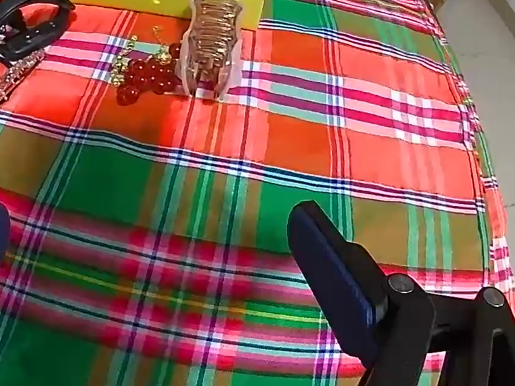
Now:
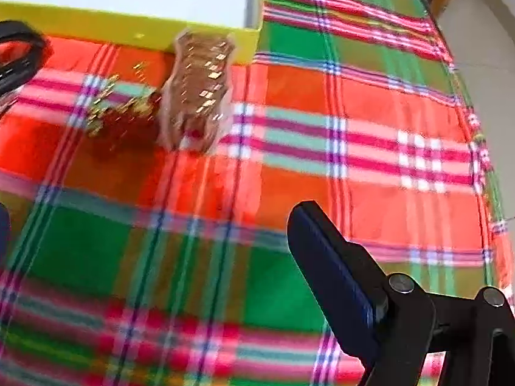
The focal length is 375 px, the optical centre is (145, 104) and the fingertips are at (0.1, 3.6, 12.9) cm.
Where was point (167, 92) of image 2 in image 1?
[185, 42]
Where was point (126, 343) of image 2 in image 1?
[149, 268]
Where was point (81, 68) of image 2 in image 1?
[103, 31]
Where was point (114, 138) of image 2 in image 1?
[136, 86]
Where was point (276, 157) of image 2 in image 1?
[281, 106]
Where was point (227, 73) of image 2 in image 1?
[237, 29]
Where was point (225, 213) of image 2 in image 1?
[237, 152]
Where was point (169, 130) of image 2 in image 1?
[187, 76]
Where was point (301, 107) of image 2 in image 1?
[303, 67]
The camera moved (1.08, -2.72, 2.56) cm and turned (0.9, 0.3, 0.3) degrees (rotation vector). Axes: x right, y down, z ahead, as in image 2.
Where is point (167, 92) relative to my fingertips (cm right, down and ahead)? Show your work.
Match in image 1: (185, 42)
Lens distortion: small
With the camera's turn undone = (185, 42) rotated by (-0.9, -0.3, -0.3) degrees = (183, 48)
Shift in y = 48 - 92 = -44 px
Pixels from centre = 48 - 104 = -56 px
Depth = (focal length × move down - pixels from centre × move ahead) / shift = (375 × (-2.72) - (-56) × 2.56) / (-44) = (-1020 - (-143.36)) / (-44) = -876.64 / (-44) = 19.9 cm
Right of the camera = (x - centre x) × depth / focal length = (167 - 145) × 19.9 / 375 = 1.2 cm
Down from the camera = (y - centre y) × depth / focal length = (92 - 104) × 19.9 / 375 = -0.6 cm
Offset = (right, down, depth) - fingertips = (1.2, -0.6, 19.9) - (0.1, 3.6, 12.9) = (1.1, -4.2, 7.0) cm
Between the fingers? no
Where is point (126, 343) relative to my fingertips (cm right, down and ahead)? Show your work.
Match in image 1: (149, 268)
Lens distortion: too large to triangulate
Depth ≈ 15.1 cm
Right of the camera ≈ -0.9 cm
Down from the camera ≈ 11.3 cm
Offset = (right, down, depth) - fingertips = (-0.9, 11.3, 15.1) - (0.1, 3.6, 12.9) = (-1.0, 7.7, 2.2) cm
Between the fingers? no
